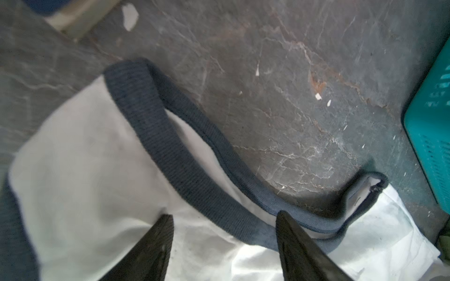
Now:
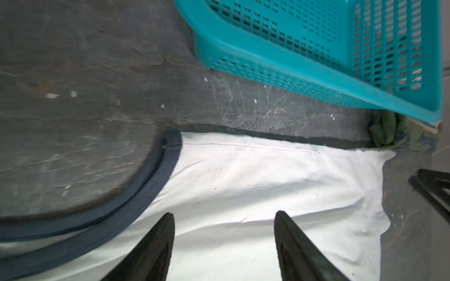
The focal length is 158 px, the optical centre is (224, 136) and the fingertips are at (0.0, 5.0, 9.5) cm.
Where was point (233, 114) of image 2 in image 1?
[389, 179]
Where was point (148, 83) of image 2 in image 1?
[367, 120]
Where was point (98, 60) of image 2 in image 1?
[356, 80]
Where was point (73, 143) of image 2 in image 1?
[306, 149]
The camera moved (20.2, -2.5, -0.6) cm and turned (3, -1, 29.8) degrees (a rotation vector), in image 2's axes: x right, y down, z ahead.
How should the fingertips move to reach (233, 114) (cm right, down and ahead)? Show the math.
Same point in image 1: (389, 179)
Lens distortion: small
Without the rotation = (389, 179) rotated by (-3, 1, -29.8) degrees = (397, 98)
Shift in x = 397 - 233 = 164 px
Pixels from centre = 397 - 224 = 173 px
Depth = (focal length * move right - pixels from centre * move ahead) / shift = (158 * 20.2 - 173 * (-0.6)) / 164 = (3191.6 - (-103.8)) / 164 = 3295.4 / 164 = 20.1 cm
Right of the camera: about 1.2 cm
Down from the camera: about -2.6 cm
From the fingertips = (right, down, depth) - fingertips = (1.2, -2.6, 20.1) - (0.0, 5.0, 9.5) = (1.2, -7.6, 10.6) cm
Is that point where the fingertips would close? no
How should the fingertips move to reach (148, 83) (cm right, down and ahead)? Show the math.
Same point in image 1: (367, 120)
Lens distortion: small
Without the rotation = (367, 120) rotated by (-3, 1, -29.8) degrees = (345, 58)
Shift in x = 345 - 148 = 197 px
Pixels from centre = 345 - 224 = 121 px
Depth = (focal length * move right - pixels from centre * move ahead) / shift = (158 * 20.2 - 121 * (-0.6)) / 197 = (3191.6 - (-72.6)) / 197 = 3264.2 / 197 = 16.6 cm
Right of the camera: about -8.0 cm
Down from the camera: about -5.2 cm
From the fingertips = (right, down, depth) - fingertips = (-8.0, -5.2, 16.6) - (0.0, 5.0, 9.5) = (-8.0, -10.2, 7.1) cm
Is that point where the fingertips would close? no
